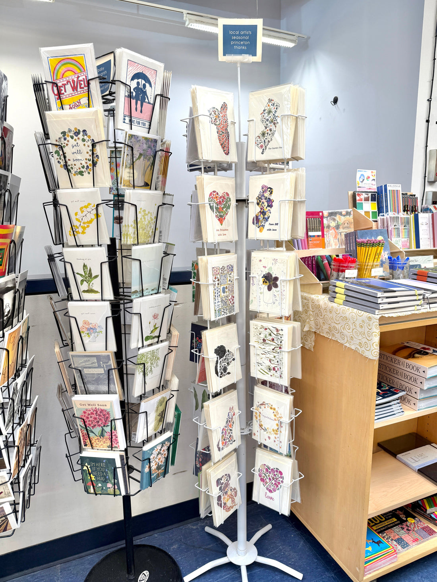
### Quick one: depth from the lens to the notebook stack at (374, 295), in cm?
145.8

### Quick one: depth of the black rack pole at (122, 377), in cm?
158.9

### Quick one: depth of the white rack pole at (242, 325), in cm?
164.1

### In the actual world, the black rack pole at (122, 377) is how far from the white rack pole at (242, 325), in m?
0.428

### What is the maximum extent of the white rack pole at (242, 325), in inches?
63.5

